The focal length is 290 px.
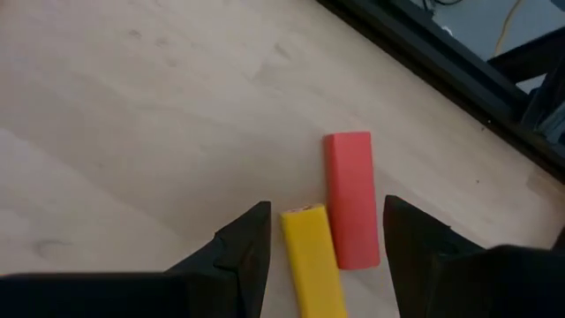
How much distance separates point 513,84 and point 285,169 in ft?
0.459

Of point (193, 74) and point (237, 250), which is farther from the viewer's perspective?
point (193, 74)

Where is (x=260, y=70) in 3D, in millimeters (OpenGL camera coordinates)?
(-13, 51, -162)

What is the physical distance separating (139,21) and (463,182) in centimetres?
21.0

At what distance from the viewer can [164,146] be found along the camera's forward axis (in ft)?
0.508

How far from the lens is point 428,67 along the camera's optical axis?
163 millimetres

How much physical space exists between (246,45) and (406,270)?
0.450 ft

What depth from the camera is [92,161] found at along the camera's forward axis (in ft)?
0.492

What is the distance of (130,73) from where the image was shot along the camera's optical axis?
0.153m

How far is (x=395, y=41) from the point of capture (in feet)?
0.523

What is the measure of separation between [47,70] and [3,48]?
22 millimetres

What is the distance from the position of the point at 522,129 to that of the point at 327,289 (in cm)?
14.2

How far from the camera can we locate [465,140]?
176 mm

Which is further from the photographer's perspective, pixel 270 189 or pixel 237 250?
pixel 270 189

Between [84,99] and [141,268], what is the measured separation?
9.5 centimetres

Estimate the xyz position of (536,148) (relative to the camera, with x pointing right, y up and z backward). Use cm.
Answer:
(15.2, 0.7, -17.0)

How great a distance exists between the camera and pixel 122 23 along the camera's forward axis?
15.2 centimetres

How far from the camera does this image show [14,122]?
0.477 feet

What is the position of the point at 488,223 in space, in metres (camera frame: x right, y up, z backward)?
(0.129, -0.040, -0.178)

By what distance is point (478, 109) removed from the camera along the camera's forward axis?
0.171m

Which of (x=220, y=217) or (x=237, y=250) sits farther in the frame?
(x=220, y=217)
